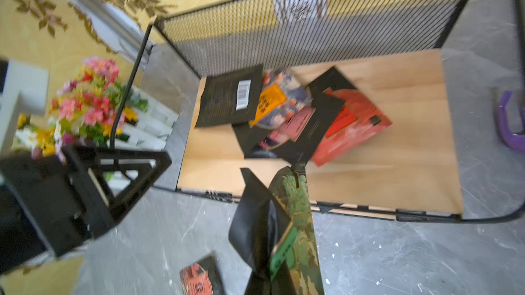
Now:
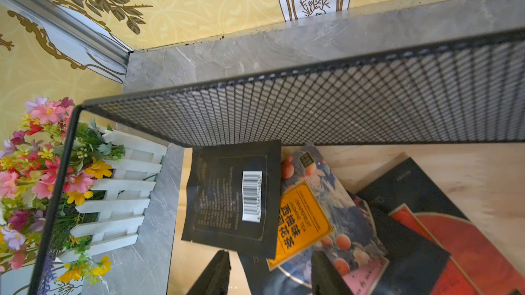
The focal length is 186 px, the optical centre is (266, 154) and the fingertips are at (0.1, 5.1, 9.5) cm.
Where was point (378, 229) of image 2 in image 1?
[312, 96]
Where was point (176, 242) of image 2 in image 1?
[190, 134]
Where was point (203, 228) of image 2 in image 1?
[210, 118]
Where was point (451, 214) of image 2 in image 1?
[351, 88]
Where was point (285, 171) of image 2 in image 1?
[264, 81]
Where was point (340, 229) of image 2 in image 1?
[291, 97]
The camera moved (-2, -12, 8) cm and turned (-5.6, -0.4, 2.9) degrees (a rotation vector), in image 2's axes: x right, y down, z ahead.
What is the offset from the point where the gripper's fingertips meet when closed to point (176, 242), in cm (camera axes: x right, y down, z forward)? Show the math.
In image 1: (190, 134)
Lens distortion: small
Without the rotation = (190, 134) rotated by (5.6, 0.4, -2.9) degrees = (189, 119)
Shift in y = 119 − 242 = -123 px
Pixels from centre = 119 − 154 = -35 px
Depth = (focal length × move down − pixels from centre × move ahead) / shift = (186 × (-12) − (-35) × 8) / (-123) = (-2232 − (-280)) / (-123) = -1952 / (-123) = 15.9 cm
Right of the camera ≈ -7.7 cm
Down from the camera ≈ 7.0 cm
From the fingertips = (right, down, depth) − fingertips = (-7.7, 7.0, 15.9) − (0.1, 5.1, 9.5) = (-7.8, 1.9, 6.4) cm
Would the fingertips close on that exact spot? no
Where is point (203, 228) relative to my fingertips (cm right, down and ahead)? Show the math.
In image 1: (210, 118)
Lens distortion: small
Without the rotation = (210, 118) rotated by (5.6, 0.4, -2.9) degrees = (208, 102)
Shift in y = 102 − 228 = -126 px
Pixels from centre = 102 − 154 = -52 px
Depth = (focal length × move down − pixels from centre × move ahead) / shift = (186 × (-12) − (-52) × 8) / (-126) = (-2232 − (-416)) / (-126) = -1816 / (-126) = 14.4 cm
Right of the camera ≈ -4.8 cm
Down from the camera ≈ 5.3 cm
From the fingertips = (right, down, depth) − fingertips = (-4.8, 5.3, 14.4) − (0.1, 5.1, 9.5) = (-4.9, 0.2, 4.9) cm
Would the fingertips close on that exact spot? no
